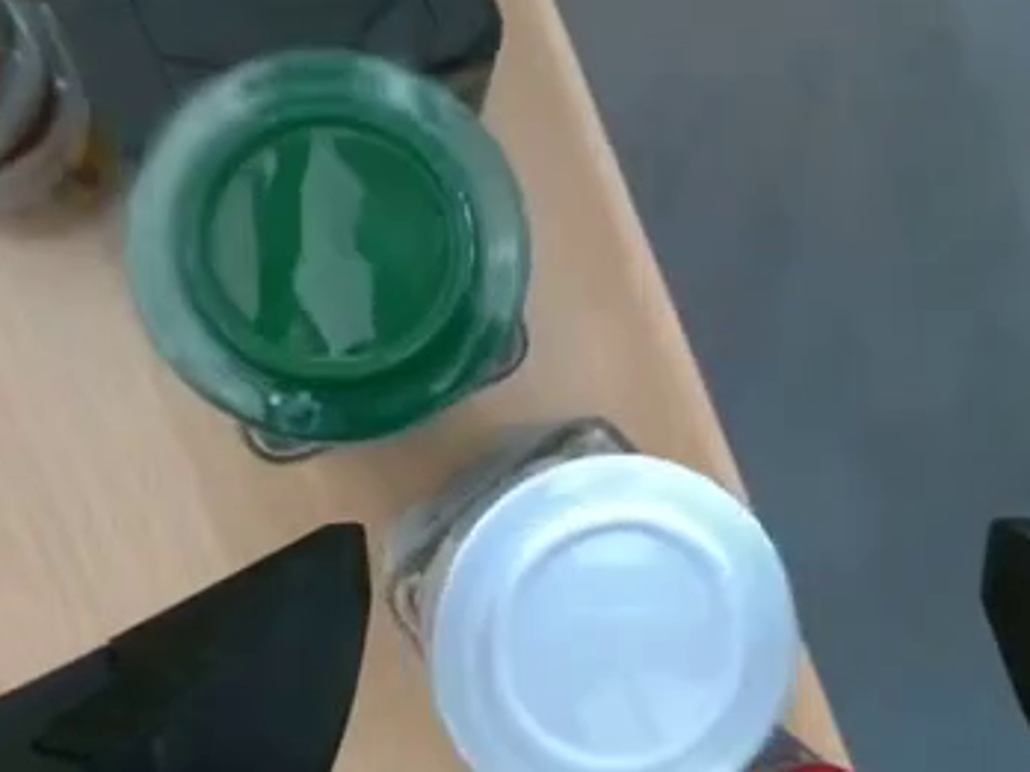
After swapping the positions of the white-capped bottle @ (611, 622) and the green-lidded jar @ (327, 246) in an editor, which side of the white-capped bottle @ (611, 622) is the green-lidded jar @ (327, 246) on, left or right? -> right
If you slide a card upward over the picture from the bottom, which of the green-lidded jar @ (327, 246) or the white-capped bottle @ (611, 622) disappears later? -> the green-lidded jar
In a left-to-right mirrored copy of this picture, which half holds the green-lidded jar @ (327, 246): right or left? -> right
